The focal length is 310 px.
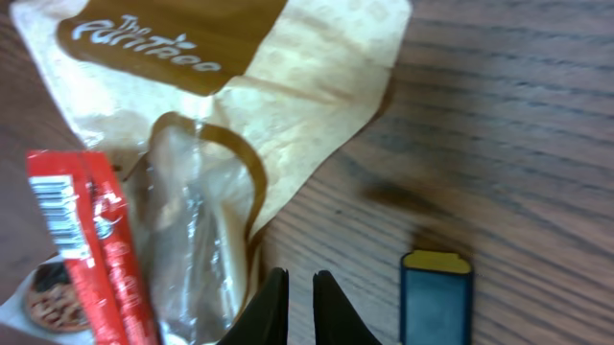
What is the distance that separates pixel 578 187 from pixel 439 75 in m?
0.057

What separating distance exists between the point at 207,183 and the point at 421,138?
0.270 feet

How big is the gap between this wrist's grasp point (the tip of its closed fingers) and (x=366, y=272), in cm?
4.6

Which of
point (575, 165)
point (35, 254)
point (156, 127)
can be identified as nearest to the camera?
point (575, 165)

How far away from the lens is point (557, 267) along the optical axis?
4.11 inches

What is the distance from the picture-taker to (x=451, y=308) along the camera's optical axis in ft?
0.356

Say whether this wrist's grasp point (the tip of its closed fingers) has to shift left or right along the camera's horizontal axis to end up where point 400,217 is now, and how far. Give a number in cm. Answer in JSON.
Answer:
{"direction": "right", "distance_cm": 3.8}

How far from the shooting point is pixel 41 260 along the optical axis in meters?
0.228

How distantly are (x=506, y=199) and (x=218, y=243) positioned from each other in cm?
10.8

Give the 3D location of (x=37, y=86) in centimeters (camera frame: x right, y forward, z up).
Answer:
(-17.0, 19.6, 5.4)

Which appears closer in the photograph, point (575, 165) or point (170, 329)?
point (575, 165)

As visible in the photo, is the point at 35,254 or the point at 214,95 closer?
the point at 214,95

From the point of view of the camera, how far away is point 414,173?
117mm

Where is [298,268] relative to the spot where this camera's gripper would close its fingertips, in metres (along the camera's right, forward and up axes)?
(-0.002, 0.049, -0.010)

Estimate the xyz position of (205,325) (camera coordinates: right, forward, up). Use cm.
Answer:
(-4.1, 13.0, -6.5)

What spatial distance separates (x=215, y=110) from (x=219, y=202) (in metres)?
0.035

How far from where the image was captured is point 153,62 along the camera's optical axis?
118 mm

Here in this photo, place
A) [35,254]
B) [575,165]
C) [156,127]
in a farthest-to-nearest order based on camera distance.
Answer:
[35,254] → [156,127] → [575,165]

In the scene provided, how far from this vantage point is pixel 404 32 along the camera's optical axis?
111mm

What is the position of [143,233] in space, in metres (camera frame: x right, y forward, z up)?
(-0.068, 0.131, -0.026)

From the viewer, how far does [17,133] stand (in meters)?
0.213

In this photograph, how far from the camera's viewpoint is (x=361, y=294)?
134mm

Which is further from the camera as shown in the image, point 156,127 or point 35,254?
point 35,254

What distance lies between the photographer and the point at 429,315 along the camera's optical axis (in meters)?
0.112

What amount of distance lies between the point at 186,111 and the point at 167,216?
0.043 m

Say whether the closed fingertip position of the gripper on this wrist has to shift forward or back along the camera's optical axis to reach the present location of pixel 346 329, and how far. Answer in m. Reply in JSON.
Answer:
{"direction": "back", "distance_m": 0.035}

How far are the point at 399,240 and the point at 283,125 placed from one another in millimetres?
64
